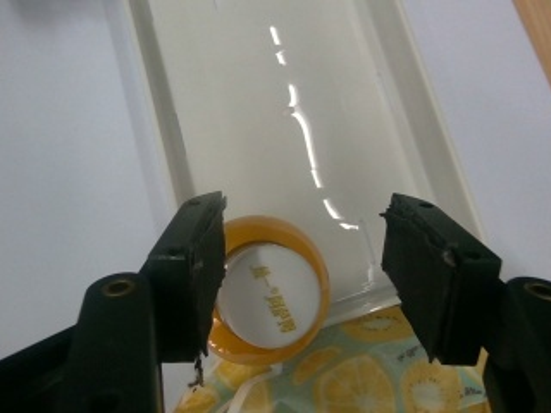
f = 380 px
distant one of point <314, 195>, point <371, 315>	Point <314, 195>
distance camera to point <376, 167>	303 mm
point <207, 205> distance from lens	95 mm
distance camera to point <214, 86>	295 mm
lens-to-point <12, 88> distance	273 mm
depth of point <357, 276>	286 mm
Distance (point <357, 276>, point <376, 167>)	88 mm
measured distance point <12, 88> to point <371, 315>	304 mm
